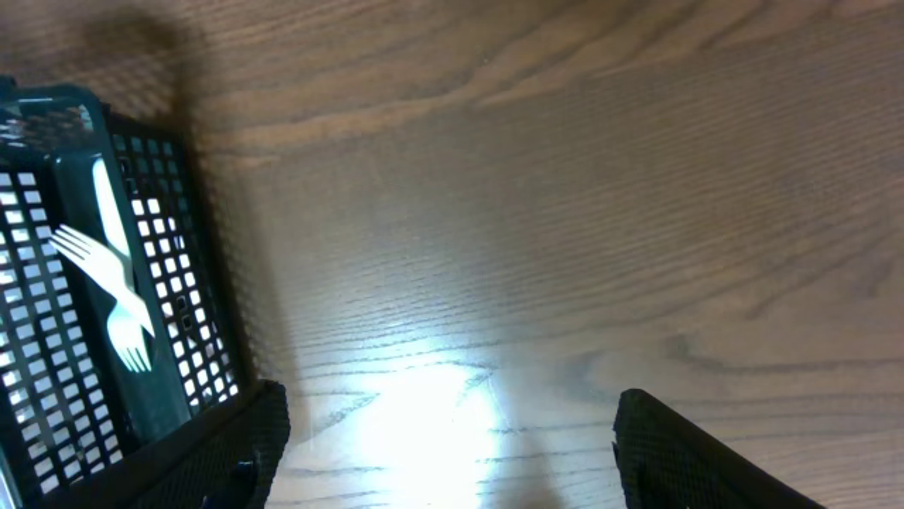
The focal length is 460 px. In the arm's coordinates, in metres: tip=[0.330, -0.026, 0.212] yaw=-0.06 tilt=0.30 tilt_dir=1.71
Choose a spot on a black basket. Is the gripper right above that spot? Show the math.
Black basket: pixel (86, 410)
Where the gripper would land: (469, 261)
Error right in the picture ≈ -0.269 m
Error up in the picture ≈ -0.107 m
Picture right, in the arm's axes = (cos(yaw), sin(yaw)) = (cos(-0.06), sin(-0.06)) = (0.998, -0.060)
Picture up, in the arm's axes = (-sin(yaw), cos(yaw)) = (0.060, 0.998)
Move = error right × picture right + error up × picture up = -0.269 × (0.998, -0.060) + (-0.107) × (0.060, 0.998) = (-0.275, -0.091) m
Goal = tip + move = (0.330, -0.026) + (-0.275, -0.091) = (0.055, -0.117) m
Length of the move = √((-0.275)² + (-0.091)²) = 0.290 m
Lined up (within 0.02 m)? 0.290 ≥ 0.02, so no
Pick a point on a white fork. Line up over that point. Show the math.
White fork: pixel (76, 246)
Where the gripper would land: (469, 261)
Error right in the picture ≈ -0.274 m
Error up in the picture ≈ 0.009 m
Picture right, in the arm's axes = (cos(yaw), sin(yaw)) = (cos(-0.06), sin(-0.06)) = (0.998, -0.060)
Picture up, in the arm's axes = (-sin(yaw), cos(yaw)) = (0.060, 0.998)
Move = error right × picture right + error up × picture up = -0.274 × (0.998, -0.060) + 0.009 × (0.060, 0.998) = (-0.273, 0.025) m
Goal = tip + move = (0.330, -0.026) + (-0.273, 0.025) = (0.057, -0.001) m
Length of the move = √((-0.273)² + 0.025²) = 0.274 m
Lined up before the move (within 0.02 m)? 0.274 ≥ 0.02, so no
